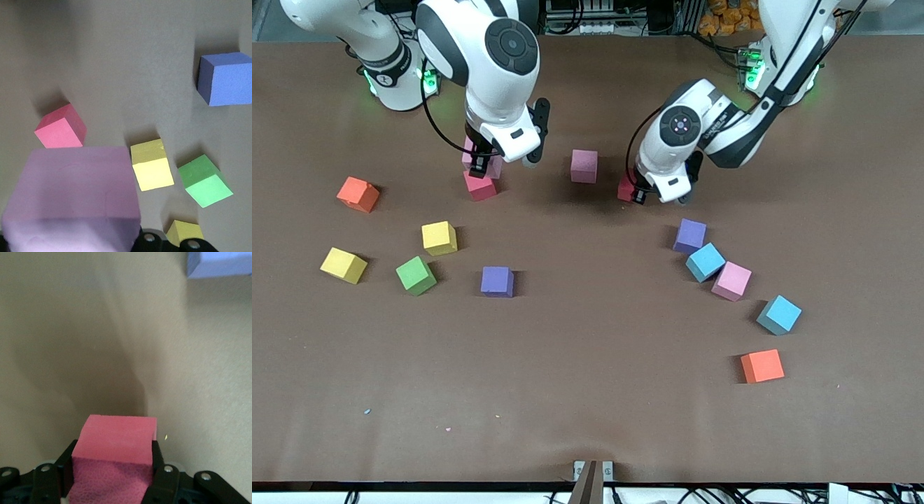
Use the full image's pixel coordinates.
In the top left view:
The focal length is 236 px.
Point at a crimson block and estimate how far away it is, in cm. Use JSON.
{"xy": [61, 127], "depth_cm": 37.1}
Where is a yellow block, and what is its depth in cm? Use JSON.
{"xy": [152, 165], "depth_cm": 39.2}
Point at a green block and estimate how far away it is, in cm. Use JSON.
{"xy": [205, 180], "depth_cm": 39.7}
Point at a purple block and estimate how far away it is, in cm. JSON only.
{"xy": [228, 79], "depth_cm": 31.3}
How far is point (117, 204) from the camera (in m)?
0.116
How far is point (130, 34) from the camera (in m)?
0.350
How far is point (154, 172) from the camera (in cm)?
39.8
